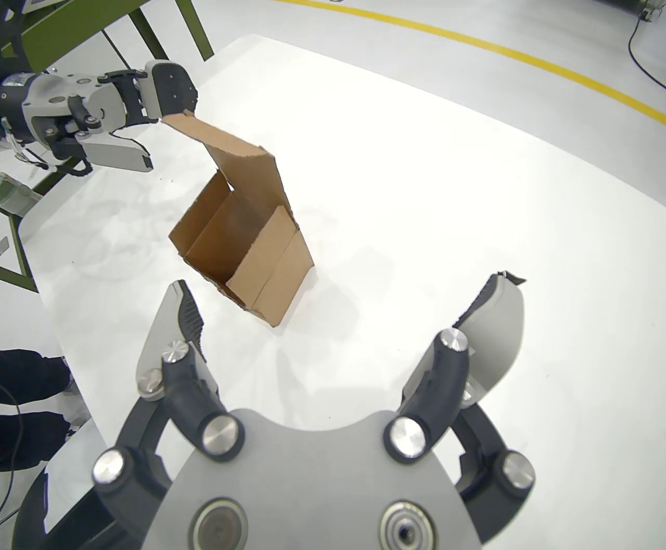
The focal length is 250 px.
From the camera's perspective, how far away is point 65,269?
1.143 feet

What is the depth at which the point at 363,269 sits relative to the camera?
269 millimetres

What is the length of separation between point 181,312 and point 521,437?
268 millimetres

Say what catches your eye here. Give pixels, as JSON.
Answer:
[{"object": "carton", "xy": [245, 245]}]

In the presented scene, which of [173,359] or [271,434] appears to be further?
[173,359]

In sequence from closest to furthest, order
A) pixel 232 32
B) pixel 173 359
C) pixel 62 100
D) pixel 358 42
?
pixel 173 359 < pixel 62 100 < pixel 358 42 < pixel 232 32

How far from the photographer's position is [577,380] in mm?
195

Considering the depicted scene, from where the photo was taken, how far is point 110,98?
209 millimetres

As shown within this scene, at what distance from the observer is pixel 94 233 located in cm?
36.4

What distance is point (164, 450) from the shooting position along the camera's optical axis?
234 millimetres

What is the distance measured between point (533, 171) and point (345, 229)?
233mm

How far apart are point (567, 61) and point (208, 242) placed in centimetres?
205.8

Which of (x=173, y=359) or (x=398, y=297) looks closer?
(x=173, y=359)

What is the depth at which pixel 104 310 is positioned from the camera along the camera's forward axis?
0.308 m

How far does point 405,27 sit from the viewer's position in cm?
154.4

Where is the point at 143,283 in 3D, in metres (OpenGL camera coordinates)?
(-0.228, -0.024, -0.312)

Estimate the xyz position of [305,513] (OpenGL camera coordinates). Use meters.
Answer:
(-0.003, -0.048, -0.045)

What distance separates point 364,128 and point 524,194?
21.7 cm
